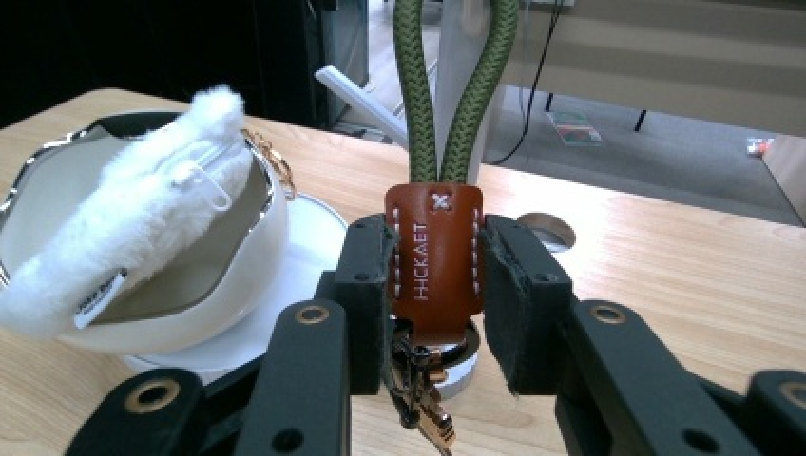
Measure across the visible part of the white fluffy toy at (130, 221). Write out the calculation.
Physical size ≈ 3.7 cm
Edge pixels: (99, 183), (165, 264)
Apparent size = √((165 − 99)² + (264 − 183)²) = 104 px
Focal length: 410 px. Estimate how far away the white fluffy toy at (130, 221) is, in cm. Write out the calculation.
Depth = focal length × physical size ÷ apparent size = 410 × 3.7 ÷ 104 = 14.6 cm
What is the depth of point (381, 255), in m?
0.08
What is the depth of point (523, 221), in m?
0.36
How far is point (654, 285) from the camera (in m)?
0.30
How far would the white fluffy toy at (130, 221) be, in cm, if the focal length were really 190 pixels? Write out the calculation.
Depth = focal length × physical size ÷ apparent size = 190 × 3.7 ÷ 104 = 6.8 cm
